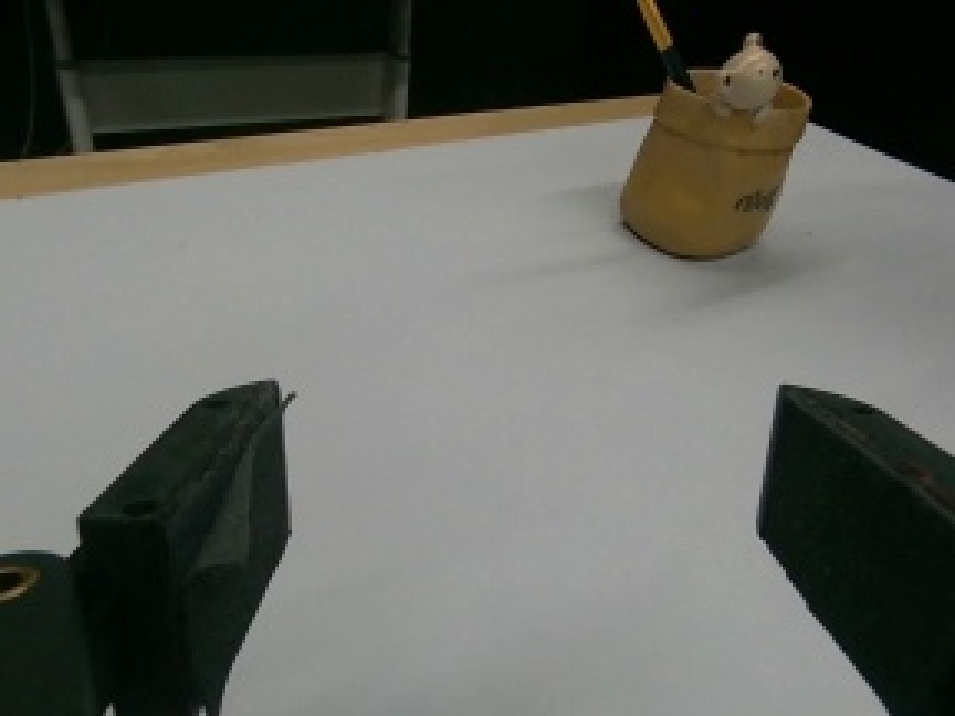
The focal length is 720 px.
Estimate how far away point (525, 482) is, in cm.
24.2
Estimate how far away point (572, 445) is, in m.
0.259
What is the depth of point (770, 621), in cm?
20.9
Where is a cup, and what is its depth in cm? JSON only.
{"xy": [711, 177], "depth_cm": 35.4}
